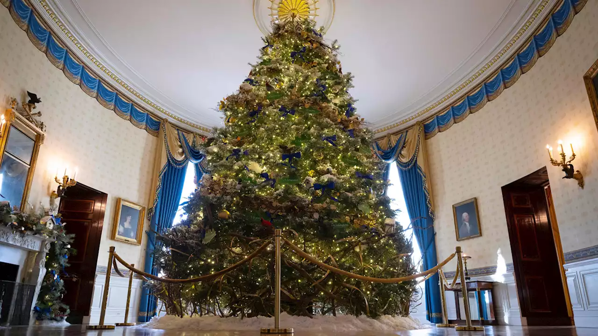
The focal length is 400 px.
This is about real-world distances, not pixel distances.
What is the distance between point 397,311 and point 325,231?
1348 mm

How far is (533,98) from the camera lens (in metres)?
7.63

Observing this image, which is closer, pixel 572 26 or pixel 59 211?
pixel 572 26

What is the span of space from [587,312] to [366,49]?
6.29 metres

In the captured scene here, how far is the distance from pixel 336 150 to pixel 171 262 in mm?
2500

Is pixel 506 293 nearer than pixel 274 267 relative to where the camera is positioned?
No

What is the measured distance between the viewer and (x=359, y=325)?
4.25m

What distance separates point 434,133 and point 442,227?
256 centimetres

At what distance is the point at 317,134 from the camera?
17.0 ft

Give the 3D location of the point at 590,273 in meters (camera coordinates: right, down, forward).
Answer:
(4.24, 1.54, 5.82)

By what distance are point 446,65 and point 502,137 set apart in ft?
7.20

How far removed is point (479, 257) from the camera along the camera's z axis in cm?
880

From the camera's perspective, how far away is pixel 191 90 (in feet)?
34.6

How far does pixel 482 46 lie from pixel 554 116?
2.47 meters

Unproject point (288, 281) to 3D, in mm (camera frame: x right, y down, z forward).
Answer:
(-121, 1247, 4410)

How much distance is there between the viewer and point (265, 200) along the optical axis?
4.65 meters

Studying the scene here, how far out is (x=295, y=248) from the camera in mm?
3787

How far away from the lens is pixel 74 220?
8.89 m

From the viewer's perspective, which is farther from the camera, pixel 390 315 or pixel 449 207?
pixel 449 207

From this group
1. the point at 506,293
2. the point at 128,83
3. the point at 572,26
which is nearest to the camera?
the point at 572,26

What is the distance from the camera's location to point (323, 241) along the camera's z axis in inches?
186

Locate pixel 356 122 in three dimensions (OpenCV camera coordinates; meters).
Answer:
(0.81, -0.64, 5.66)

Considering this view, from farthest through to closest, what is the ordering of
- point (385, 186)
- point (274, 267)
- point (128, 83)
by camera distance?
point (128, 83), point (385, 186), point (274, 267)
